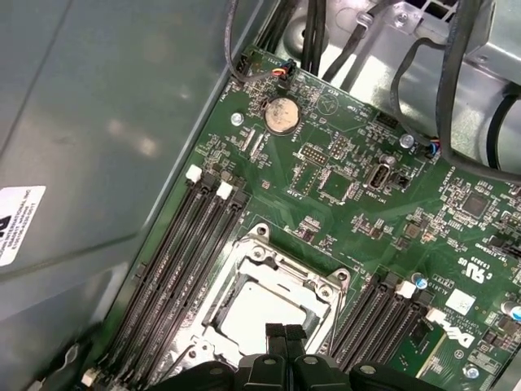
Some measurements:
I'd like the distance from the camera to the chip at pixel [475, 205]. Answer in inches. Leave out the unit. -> 7.2
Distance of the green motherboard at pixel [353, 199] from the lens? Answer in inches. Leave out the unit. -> 7.6
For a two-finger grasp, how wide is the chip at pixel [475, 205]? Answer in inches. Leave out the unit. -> 0.5
